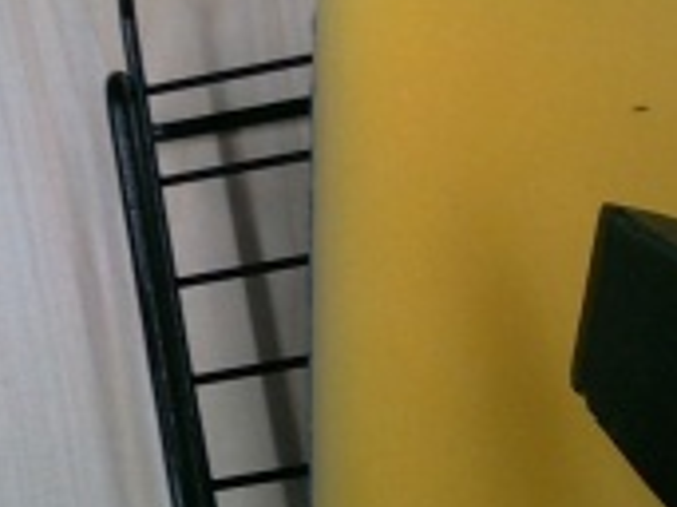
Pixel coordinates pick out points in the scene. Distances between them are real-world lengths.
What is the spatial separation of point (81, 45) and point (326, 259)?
0.319ft

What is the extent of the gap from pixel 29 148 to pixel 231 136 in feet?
0.148

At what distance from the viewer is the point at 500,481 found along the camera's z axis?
11.8 cm

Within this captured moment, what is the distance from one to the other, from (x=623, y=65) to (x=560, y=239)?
0.086ft

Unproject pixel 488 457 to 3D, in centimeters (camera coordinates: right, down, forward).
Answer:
(1.8, 2.6, 11.9)

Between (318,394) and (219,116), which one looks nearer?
(318,394)

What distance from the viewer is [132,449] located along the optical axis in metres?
0.178

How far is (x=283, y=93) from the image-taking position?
0.190 m

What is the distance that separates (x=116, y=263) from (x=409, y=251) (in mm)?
84

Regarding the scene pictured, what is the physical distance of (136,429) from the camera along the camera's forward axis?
0.587 feet

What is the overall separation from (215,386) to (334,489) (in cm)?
6.9

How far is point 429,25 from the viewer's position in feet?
0.405

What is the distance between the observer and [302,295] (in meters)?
0.186

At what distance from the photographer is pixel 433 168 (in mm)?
122

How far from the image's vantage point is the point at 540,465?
0.391 ft

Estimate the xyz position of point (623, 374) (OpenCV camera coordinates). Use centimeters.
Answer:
(2.7, 1.2, 9.3)

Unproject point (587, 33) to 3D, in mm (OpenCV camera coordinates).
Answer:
(34, -31, 126)

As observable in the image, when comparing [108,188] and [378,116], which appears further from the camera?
[108,188]

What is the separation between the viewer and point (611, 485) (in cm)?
11.7

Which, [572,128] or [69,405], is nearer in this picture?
[572,128]

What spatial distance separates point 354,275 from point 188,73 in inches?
3.46
